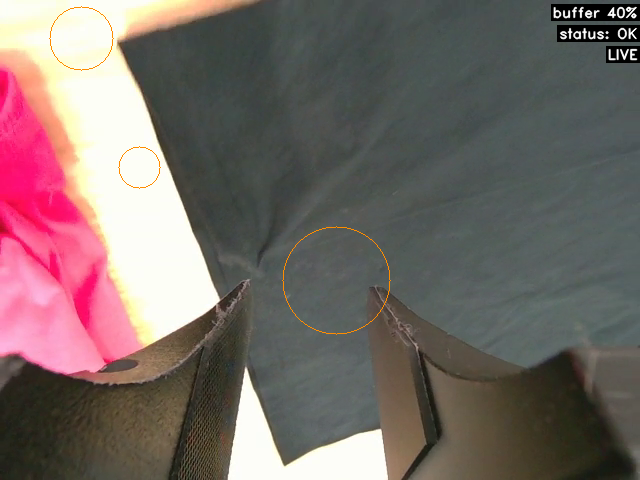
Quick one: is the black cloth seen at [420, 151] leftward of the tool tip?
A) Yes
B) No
B)
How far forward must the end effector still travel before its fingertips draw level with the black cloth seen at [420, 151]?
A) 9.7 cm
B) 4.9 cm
A)
